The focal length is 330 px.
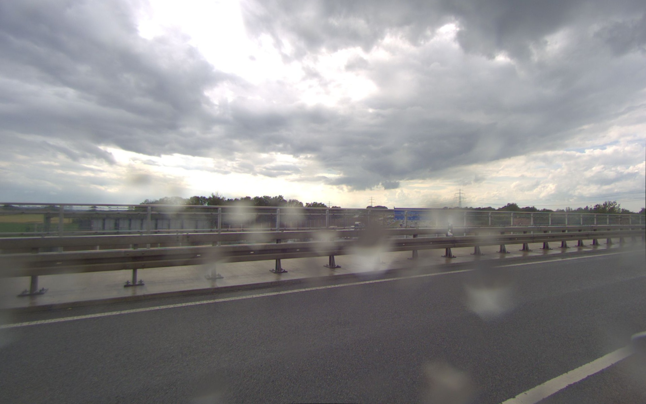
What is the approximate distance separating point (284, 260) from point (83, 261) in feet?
13.1

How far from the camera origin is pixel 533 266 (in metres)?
8.30

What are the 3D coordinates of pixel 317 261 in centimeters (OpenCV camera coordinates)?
(-19, 135, 817)

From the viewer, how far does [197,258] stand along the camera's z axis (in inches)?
235

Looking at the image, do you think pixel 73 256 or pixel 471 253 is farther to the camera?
pixel 471 253

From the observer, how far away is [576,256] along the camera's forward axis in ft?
34.4

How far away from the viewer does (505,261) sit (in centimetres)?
896

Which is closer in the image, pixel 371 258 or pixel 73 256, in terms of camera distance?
pixel 73 256

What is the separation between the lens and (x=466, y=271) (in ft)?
25.3

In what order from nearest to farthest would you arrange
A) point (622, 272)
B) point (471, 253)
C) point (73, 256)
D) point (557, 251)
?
point (73, 256) → point (622, 272) → point (471, 253) → point (557, 251)

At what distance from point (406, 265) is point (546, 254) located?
236 inches

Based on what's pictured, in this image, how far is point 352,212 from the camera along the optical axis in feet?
39.0

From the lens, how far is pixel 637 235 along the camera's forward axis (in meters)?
17.2

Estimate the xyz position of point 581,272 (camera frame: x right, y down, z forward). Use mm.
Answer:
(6007, 1522, 7766)

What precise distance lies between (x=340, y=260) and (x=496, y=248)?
615 cm

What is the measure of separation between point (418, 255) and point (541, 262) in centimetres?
335

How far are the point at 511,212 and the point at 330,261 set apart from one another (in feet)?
43.0

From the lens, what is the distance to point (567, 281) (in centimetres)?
680

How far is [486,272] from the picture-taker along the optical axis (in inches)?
293

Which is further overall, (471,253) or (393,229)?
(471,253)

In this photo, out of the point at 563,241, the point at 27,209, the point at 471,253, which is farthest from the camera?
the point at 563,241

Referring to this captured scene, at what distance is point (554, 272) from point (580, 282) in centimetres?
120

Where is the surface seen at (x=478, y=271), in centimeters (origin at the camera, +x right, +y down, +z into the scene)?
(347, 145, 752)
